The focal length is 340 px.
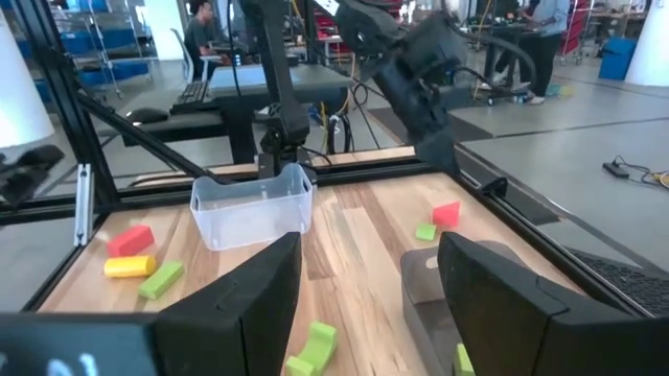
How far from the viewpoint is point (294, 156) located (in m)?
0.723

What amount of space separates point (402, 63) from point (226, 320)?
472 millimetres

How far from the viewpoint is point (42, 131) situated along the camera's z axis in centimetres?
335.5

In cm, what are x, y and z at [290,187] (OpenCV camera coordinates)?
(-9.8, -0.3, 68.1)

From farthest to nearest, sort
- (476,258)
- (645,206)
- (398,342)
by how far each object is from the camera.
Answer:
1. (645,206)
2. (398,342)
3. (476,258)

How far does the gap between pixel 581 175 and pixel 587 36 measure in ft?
14.916

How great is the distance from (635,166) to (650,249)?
120.3 centimetres

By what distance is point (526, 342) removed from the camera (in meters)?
0.063

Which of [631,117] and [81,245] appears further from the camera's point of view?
[631,117]

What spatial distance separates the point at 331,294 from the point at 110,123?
500 mm

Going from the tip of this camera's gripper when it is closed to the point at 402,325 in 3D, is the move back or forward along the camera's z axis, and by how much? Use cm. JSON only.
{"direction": "forward", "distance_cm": 30.0}

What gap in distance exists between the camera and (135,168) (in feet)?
9.124

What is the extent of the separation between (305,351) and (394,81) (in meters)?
0.368

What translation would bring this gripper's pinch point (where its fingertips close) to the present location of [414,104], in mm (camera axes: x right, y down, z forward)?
(98, -140, 379)

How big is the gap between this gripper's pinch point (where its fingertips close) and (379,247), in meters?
0.447

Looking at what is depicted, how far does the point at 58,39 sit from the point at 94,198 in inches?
10.99

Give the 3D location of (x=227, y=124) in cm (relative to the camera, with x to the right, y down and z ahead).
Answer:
(-34.5, -19.9, 104.3)

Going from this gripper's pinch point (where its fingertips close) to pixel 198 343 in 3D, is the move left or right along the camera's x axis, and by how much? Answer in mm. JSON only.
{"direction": "left", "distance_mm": 29}

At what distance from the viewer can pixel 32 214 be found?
63.7cm

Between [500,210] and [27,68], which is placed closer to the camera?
[500,210]

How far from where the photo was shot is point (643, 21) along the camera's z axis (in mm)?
4844

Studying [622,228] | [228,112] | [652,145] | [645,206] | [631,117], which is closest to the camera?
[228,112]

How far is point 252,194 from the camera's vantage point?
2.184ft

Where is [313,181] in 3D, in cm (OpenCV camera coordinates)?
(-5.5, -1.7, 72.1)

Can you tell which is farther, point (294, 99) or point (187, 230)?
point (294, 99)

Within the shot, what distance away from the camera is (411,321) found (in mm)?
378

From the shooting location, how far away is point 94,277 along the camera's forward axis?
49.8 cm
